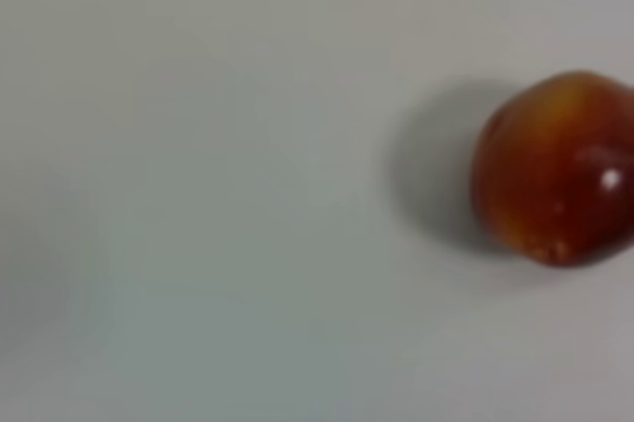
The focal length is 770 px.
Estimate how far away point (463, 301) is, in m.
0.359
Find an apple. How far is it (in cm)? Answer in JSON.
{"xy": [553, 162], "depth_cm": 28.4}
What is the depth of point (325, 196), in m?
0.368
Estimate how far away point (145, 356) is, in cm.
38.6
